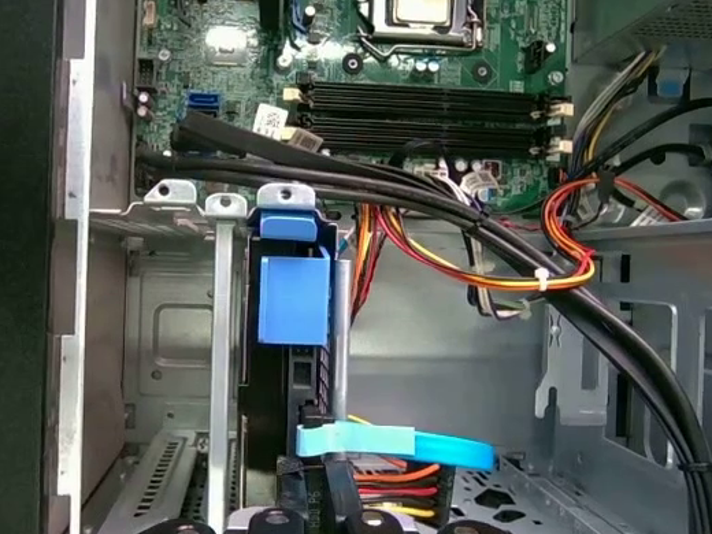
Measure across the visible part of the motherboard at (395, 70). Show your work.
Physical span: about 24.5 cm
Edges: (137, 70), (564, 70)
Span in the image = 564 - 137 = 427 px
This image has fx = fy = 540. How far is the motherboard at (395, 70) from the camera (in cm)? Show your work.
Distance = focal length * physical span / span in the image = 540 * 24.5 / 427 = 31.0 cm
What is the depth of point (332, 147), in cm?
29.8
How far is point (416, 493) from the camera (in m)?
0.169
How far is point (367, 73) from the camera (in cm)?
30.6
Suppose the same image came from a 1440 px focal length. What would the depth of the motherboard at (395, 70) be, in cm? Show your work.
Distance = focal length * physical span / span in the image = 1440 * 24.5 / 427 = 82.6 cm
